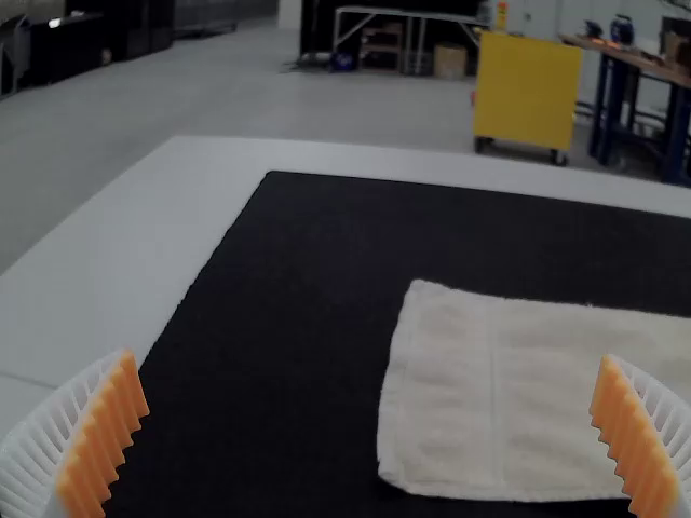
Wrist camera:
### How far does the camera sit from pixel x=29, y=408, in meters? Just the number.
0.366

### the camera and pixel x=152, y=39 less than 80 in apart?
No.

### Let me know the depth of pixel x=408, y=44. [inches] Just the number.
201.8

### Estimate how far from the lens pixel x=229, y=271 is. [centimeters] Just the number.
59.0

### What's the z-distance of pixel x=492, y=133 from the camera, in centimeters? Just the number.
341.2

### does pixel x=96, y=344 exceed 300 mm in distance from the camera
Yes.

